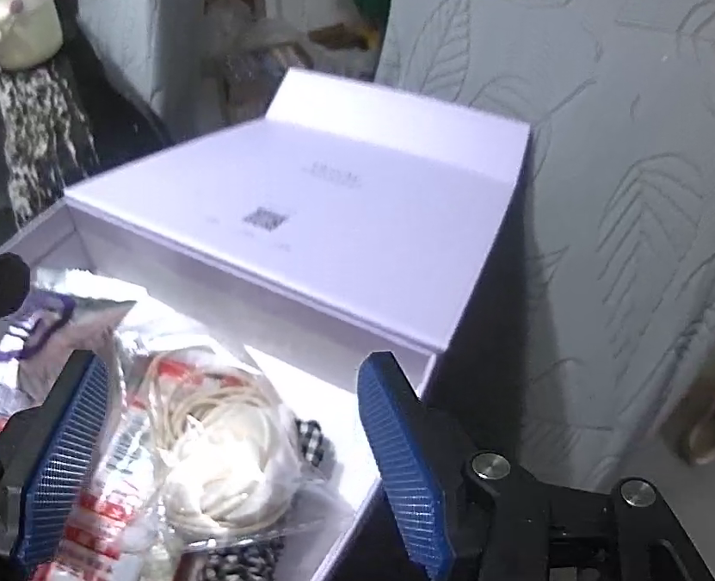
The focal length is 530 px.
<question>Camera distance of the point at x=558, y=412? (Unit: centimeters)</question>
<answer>It's roughly 42.0 cm from the lens.</answer>
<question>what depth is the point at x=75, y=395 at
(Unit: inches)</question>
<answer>Maybe 3.7 in.</answer>
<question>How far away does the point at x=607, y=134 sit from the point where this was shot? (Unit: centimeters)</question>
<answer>Depth: 36.2 cm.</answer>
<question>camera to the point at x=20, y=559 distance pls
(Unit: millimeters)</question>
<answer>Somewhere near 58 mm.</answer>
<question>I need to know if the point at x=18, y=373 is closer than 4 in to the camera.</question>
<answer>No.</answer>
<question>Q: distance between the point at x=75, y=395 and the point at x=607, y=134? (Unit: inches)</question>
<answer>I get 15.3 in.</answer>
